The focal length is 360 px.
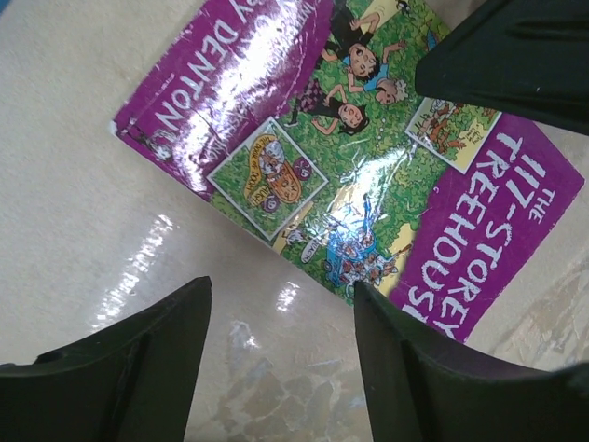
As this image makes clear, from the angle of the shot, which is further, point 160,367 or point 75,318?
point 75,318

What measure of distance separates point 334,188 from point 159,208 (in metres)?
0.087

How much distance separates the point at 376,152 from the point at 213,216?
0.087 m

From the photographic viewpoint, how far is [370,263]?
173mm

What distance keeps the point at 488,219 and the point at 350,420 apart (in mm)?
147

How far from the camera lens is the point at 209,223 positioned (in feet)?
0.614

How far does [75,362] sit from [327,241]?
117 mm

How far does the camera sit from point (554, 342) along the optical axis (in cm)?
23.6

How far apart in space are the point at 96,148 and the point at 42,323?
0.094m

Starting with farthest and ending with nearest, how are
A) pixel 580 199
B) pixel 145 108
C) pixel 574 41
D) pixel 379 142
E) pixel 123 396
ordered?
pixel 580 199, pixel 379 142, pixel 145 108, pixel 574 41, pixel 123 396

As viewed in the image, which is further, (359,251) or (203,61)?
(359,251)

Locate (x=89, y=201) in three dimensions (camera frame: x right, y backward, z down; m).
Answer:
(-0.100, -0.177, -0.009)

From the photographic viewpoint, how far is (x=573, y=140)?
0.680 feet

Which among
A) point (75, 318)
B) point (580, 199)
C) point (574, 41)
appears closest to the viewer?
point (574, 41)

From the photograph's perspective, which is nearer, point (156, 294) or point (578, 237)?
point (156, 294)

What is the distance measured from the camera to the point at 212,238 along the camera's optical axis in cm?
18.9

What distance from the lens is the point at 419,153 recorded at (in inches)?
6.67

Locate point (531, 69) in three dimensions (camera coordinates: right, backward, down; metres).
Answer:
(0.071, -0.106, -0.045)

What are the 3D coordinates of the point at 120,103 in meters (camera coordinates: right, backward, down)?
(-0.081, -0.170, -0.055)

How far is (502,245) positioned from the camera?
18.5 centimetres

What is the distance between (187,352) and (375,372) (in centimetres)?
5.8

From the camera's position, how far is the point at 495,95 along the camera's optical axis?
0.116 m

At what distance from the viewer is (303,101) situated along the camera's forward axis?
0.157m
